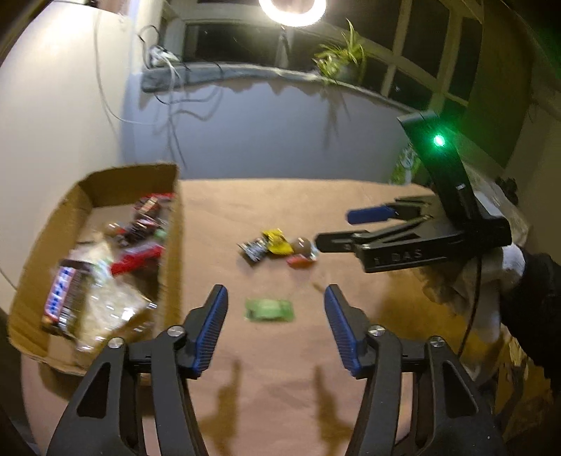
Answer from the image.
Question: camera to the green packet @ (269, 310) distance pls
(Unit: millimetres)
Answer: It's 199 mm away.

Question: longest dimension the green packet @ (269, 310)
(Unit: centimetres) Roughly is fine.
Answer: That's around 5 cm.

